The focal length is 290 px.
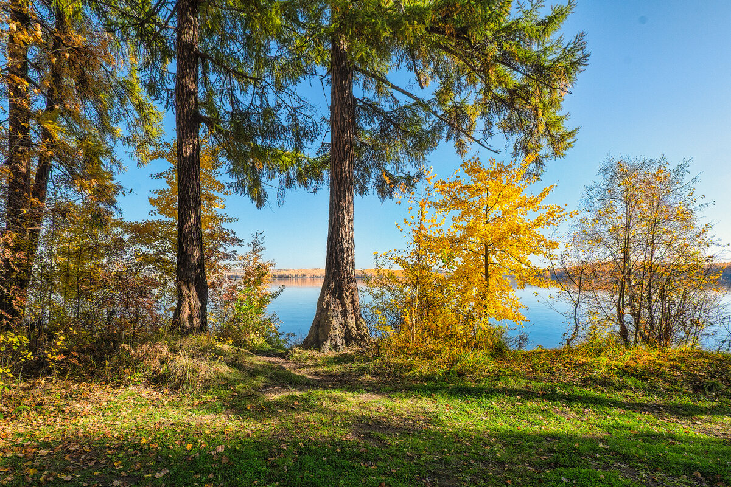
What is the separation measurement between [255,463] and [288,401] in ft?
4.75

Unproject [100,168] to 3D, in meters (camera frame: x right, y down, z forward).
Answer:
(-3.95, -1.12, 4.29)

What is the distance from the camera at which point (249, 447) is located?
268 cm

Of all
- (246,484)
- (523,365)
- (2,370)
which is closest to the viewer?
(246,484)

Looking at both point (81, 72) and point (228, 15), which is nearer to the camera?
point (81, 72)

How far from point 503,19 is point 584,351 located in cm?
700

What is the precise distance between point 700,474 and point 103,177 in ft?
24.5

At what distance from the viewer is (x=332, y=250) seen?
679 cm

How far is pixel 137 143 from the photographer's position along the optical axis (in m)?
7.84

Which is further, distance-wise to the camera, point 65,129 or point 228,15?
point 228,15

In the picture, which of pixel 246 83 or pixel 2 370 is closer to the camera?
pixel 2 370

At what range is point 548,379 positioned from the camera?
15.5 ft

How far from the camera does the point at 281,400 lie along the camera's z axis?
153 inches

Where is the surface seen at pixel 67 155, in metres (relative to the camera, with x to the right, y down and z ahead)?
(-4.04, -1.20, 3.91)

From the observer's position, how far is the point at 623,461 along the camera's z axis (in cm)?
274

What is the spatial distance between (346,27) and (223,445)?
21.3 ft

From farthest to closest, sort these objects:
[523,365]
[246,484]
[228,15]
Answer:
[228,15], [523,365], [246,484]

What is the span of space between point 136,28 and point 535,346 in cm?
1225

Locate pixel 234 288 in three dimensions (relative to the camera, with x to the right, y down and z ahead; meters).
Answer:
(-4.45, 1.53, 9.78)

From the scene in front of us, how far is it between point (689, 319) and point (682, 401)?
115 inches

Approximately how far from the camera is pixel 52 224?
3.99 meters

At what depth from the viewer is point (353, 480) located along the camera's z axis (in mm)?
2324

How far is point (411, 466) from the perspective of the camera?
2.60m
